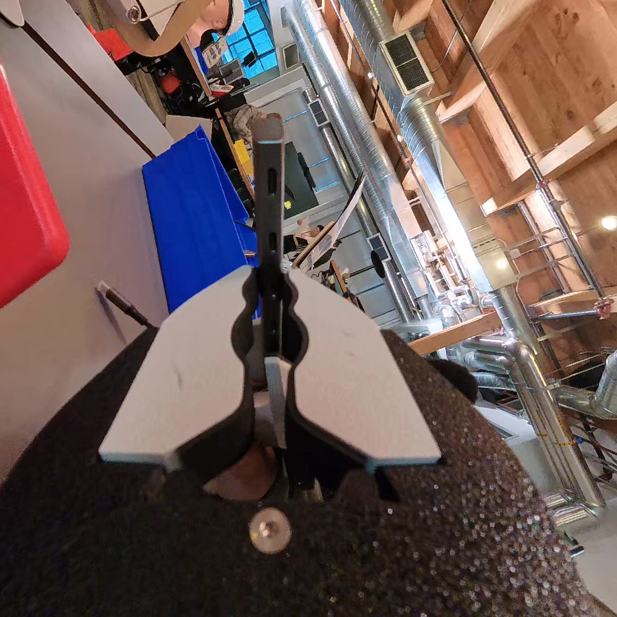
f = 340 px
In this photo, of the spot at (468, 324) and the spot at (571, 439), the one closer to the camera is the spot at (571, 439).
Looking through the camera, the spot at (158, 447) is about 6 centimeters away.
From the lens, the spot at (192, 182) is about 41 centimeters away.
